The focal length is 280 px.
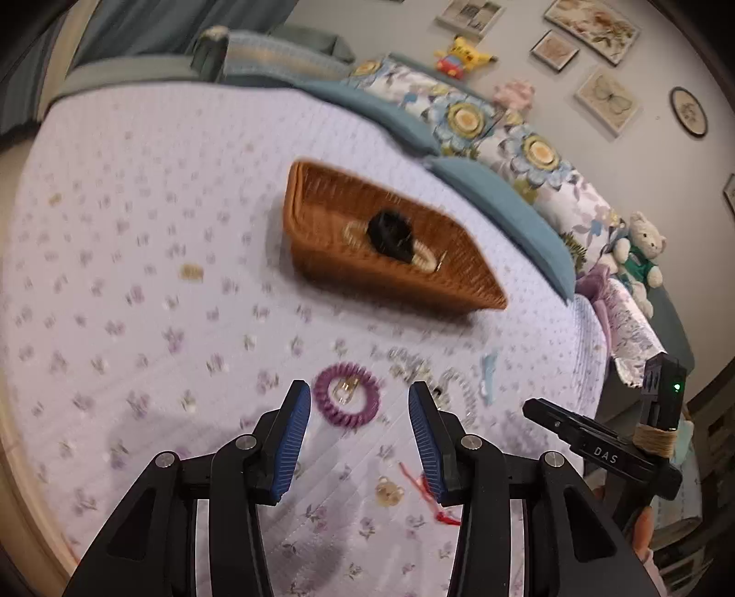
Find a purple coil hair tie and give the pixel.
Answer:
(347,401)

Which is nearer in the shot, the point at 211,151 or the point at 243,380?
the point at 243,380

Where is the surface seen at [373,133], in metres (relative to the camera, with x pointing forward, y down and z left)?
(0.795, -0.592, -0.040)

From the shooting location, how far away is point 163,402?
13.5 centimetres

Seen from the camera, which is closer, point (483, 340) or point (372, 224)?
point (372, 224)

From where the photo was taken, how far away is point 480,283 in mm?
375

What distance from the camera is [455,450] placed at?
0.248 ft

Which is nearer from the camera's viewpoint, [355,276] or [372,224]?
[355,276]

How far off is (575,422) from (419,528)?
5.77 inches

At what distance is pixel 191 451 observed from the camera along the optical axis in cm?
12.8

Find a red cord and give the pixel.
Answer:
(443, 517)

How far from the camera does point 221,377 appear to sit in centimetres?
16.8

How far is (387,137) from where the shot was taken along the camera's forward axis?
817 millimetres

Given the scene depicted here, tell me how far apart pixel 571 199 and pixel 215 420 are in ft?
3.840

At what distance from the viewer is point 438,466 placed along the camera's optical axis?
71mm

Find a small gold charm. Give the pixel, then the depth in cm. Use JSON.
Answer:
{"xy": [390, 492], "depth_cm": 17.1}

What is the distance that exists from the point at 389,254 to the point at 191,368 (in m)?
0.233

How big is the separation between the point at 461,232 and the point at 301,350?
0.335 meters

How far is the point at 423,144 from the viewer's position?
2.560 feet

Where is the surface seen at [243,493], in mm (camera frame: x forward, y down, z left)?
(56, 45, 29)
